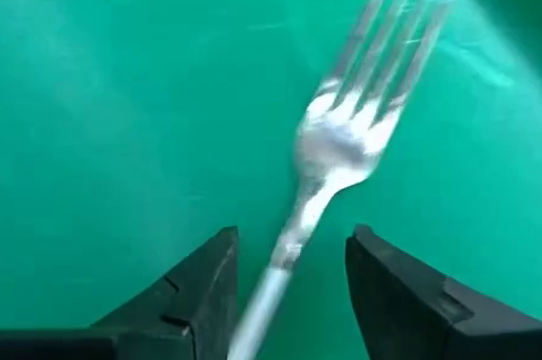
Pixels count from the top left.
How far must you still advance to be level with the fork?
=> 35 millimetres in the pointing direction.
hmm, the fork... left of my hand or right?
=> From what I can see, right.
